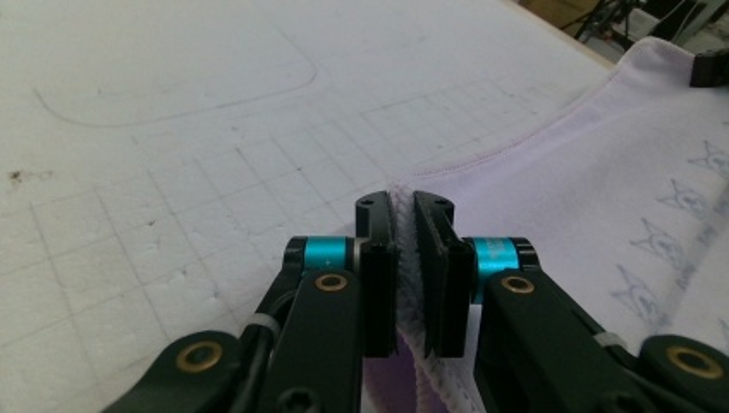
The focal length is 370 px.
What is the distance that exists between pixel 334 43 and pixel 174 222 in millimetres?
187

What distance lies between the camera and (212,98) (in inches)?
7.71

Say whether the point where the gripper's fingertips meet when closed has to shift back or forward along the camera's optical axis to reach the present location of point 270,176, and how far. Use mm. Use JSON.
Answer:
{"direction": "forward", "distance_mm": 58}

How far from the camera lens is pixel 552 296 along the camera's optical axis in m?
0.07

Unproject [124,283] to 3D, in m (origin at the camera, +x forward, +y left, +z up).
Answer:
(0.123, 0.079, -0.026)

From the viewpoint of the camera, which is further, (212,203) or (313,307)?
(212,203)

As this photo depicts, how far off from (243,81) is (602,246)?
8.35 inches

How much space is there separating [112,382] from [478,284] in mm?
104

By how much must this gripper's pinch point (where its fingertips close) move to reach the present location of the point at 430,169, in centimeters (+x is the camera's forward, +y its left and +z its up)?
(9.2, -2.6, 2.6)

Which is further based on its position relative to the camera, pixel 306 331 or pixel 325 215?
pixel 325 215

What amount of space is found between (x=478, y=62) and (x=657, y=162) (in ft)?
0.52

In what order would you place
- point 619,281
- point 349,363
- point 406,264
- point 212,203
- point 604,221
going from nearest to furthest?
1. point 349,363
2. point 406,264
3. point 212,203
4. point 619,281
5. point 604,221

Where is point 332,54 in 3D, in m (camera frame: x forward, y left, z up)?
(0.262, 0.021, 0.106)

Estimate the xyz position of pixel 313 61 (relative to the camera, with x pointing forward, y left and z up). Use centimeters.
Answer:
(24.8, 3.3, 9.6)

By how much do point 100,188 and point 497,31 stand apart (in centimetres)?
39.7

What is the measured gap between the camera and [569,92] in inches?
13.36

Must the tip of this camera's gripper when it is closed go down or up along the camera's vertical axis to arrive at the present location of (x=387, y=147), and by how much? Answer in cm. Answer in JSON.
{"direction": "up", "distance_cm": 3.9}

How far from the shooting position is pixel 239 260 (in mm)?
139

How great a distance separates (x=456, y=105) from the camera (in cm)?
26.1

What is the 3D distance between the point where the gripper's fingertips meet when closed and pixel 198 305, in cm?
7.2

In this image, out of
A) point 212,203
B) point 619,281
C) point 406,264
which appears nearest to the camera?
point 406,264

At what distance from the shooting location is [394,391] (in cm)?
12.3

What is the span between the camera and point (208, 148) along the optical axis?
17.2 cm

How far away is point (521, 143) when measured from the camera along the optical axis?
23.4cm

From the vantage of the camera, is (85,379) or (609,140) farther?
(609,140)

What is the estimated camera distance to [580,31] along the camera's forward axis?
237.8 cm

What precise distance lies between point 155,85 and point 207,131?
0.141 feet
